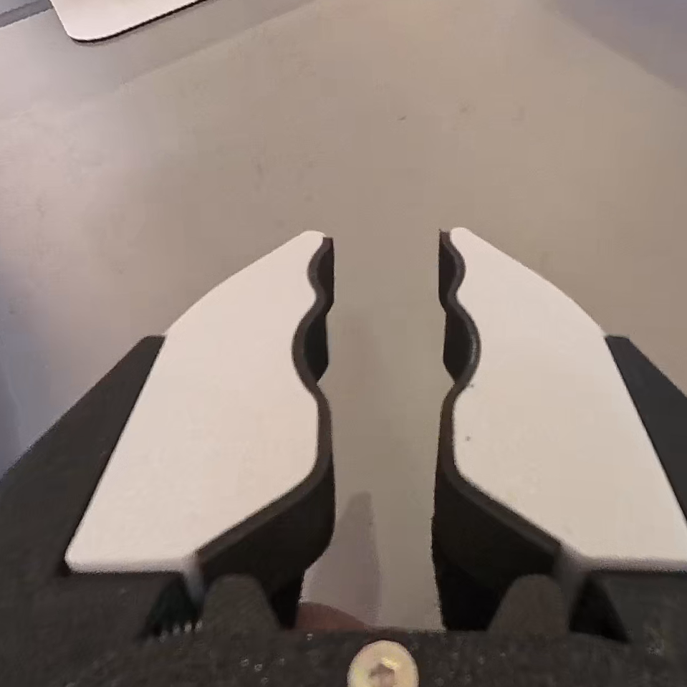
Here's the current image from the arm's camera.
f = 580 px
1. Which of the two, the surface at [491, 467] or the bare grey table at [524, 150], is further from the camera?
The bare grey table at [524, 150]
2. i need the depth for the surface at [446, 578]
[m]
0.169 metres
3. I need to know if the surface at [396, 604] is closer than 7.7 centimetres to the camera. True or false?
False
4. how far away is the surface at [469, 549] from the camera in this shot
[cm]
7.5 centimetres
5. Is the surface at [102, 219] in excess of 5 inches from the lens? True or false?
True
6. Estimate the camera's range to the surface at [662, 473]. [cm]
7.0 centimetres
